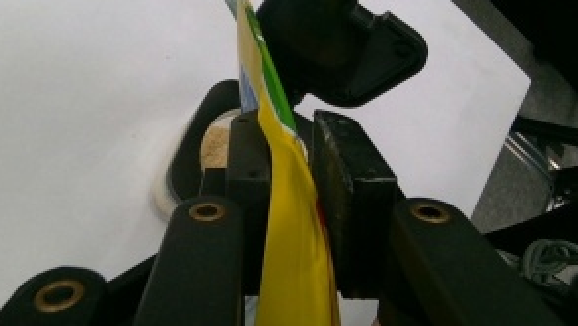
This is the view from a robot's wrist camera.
true width of the black flip-top lid: 7.2 cm.
camera depth of the black flip-top lid: 19.7 cm.
